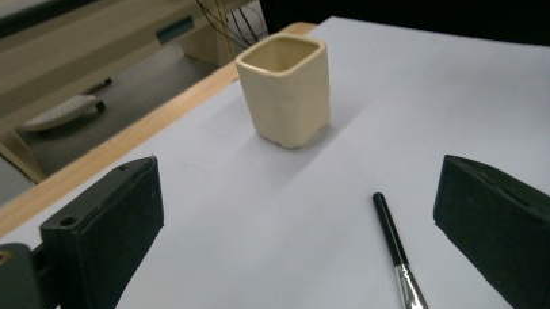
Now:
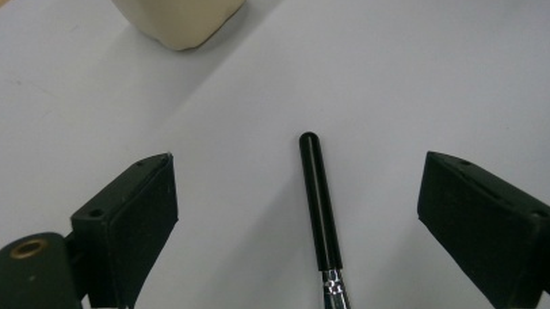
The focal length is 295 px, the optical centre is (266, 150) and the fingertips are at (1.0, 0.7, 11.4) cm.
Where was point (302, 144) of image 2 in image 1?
[374, 199]
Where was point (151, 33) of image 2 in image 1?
[270, 137]
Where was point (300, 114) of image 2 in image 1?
[370, 184]
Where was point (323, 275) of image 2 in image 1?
[398, 269]
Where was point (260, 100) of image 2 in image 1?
[343, 176]
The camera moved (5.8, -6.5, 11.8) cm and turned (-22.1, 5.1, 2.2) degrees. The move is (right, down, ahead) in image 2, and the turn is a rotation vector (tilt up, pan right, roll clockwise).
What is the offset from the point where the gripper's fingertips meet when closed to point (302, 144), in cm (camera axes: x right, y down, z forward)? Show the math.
Same point in image 1: (374, 199)
Lens distortion: small
Corrected for the turn = (374, 199) rotated by (22.1, -5.1, -2.2) degrees = (346, 80)
Disparity in y = 80 - 144 = -64 px
Pixels from centre = 80 - 150 = -70 px
Depth = (focal length * move down - pixels from centre * move ahead) / disparity = (295 * (-6.5) - (-70) * 11.8) / (-64) = (-1917.5 - (-826)) / (-64) = -1091.5 / (-64) = 17.1 cm
Right of the camera = (x - centre x) * depth / focal length = (302 - 266) * 17.1 / 295 = 2.1 cm
Down from the camera = (y - centre y) * depth / focal length = (144 - 150) * 17.1 / 295 = -0.3 cm
Offset = (right, down, depth) - fingertips = (2.1, -0.3, 17.1) - (1.0, 0.7, 11.4) = (1.1, -1.0, 5.7) cm
Is that point where the fingertips would close? no
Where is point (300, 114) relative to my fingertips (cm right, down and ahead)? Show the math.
Same point in image 1: (370, 184)
Lens distortion: small
Corrected for the turn = (370, 184) rotated by (22.1, -5.1, -2.2) degrees = (343, 65)
Disparity in y = 65 - 114 = -49 px
Pixels from centre = 65 - 150 = -85 px
Depth = (focal length * move down - pixels from centre * move ahead) / disparity = (295 * (-6.5) - (-85) * 11.8) / (-49) = (-1917.5 - (-1003)) / (-49) = -914.5 / (-49) = 18.7 cm
Right of the camera = (x - centre x) * depth / focal length = (300 - 266) * 18.7 / 295 = 2.2 cm
Down from the camera = (y - centre y) * depth / focal length = (114 - 150) * 18.7 / 295 = -2.3 cm
Offset = (right, down, depth) - fingertips = (2.2, -2.3, 18.7) - (1.0, 0.7, 11.4) = (1.2, -3.0, 7.3) cm
Is that point where the fingertips would close? no
